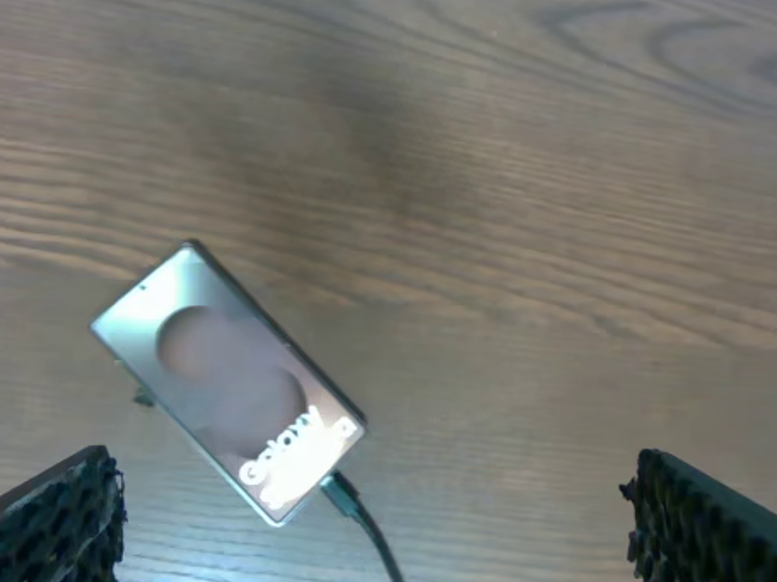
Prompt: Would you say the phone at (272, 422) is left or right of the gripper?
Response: Pretty sure it's left.

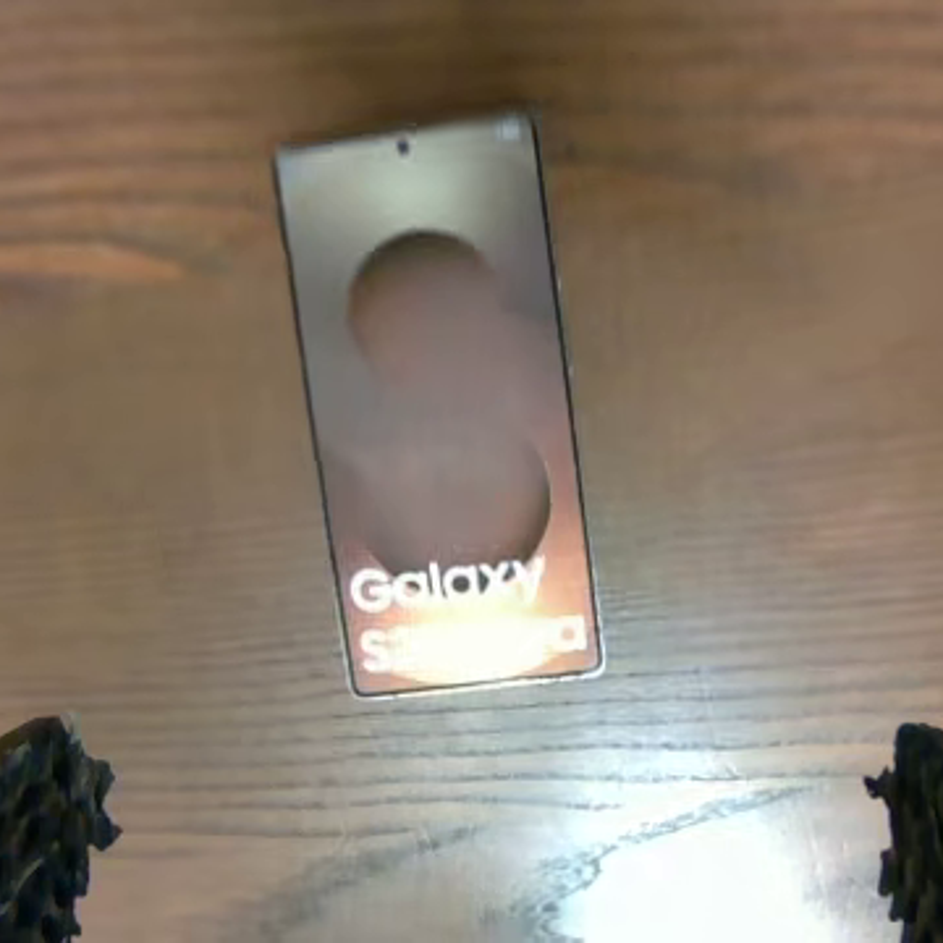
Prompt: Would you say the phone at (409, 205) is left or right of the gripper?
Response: Pretty sure it's left.

